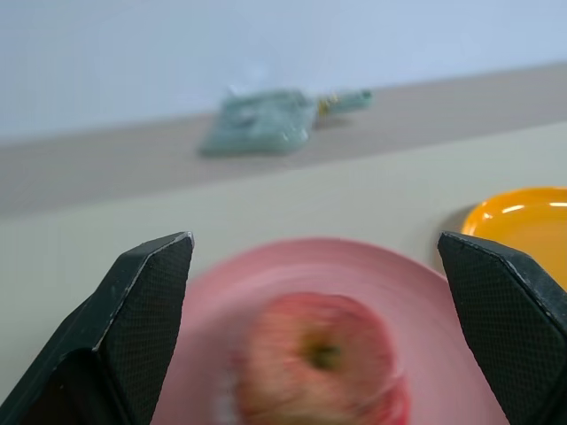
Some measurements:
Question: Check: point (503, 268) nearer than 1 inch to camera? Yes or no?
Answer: No.

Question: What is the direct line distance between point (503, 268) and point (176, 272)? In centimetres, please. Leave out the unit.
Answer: 7.5

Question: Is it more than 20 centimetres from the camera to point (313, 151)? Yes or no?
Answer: Yes.

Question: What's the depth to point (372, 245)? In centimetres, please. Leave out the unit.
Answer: 23.6

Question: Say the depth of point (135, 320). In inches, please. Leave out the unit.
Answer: 2.6

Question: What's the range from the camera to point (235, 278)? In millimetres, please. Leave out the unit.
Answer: 228

